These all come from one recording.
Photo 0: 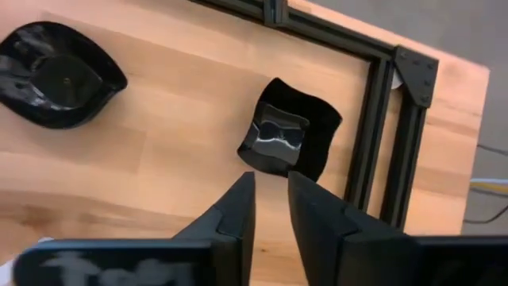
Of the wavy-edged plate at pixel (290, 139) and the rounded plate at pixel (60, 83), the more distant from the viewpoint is the wavy-edged plate.
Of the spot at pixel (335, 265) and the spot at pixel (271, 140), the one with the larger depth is the spot at pixel (271, 140).
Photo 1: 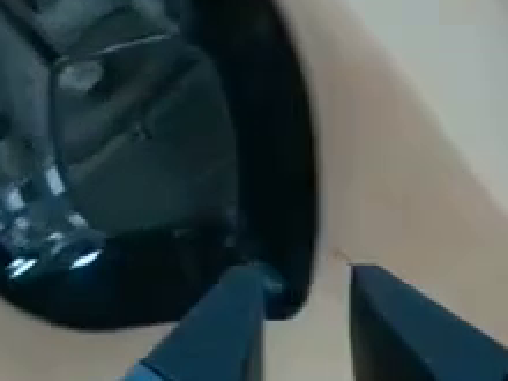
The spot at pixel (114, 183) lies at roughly sixteen centimetres from the camera.
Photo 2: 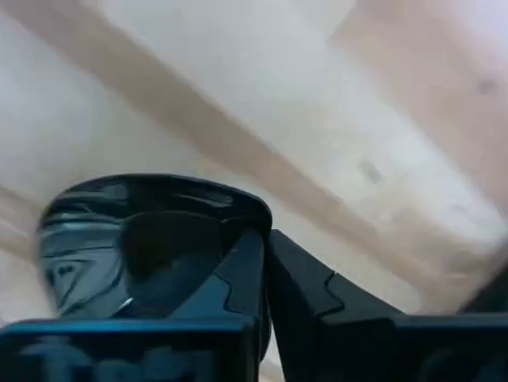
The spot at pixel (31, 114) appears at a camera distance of twelve centimetres.
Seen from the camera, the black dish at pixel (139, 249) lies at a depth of thirteen centimetres.
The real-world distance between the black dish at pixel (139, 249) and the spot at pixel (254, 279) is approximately seven centimetres.
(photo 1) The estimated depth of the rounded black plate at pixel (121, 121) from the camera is sixteen centimetres.
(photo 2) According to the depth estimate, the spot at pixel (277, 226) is fifteen centimetres from the camera.
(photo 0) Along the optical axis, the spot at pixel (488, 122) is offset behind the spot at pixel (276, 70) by fifty-six centimetres.
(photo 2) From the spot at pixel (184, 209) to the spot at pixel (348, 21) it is nine centimetres.
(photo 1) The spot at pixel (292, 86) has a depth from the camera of sixteen centimetres.
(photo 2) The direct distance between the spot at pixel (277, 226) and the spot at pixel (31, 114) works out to eleven centimetres.
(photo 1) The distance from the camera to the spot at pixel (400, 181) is seventeen centimetres.
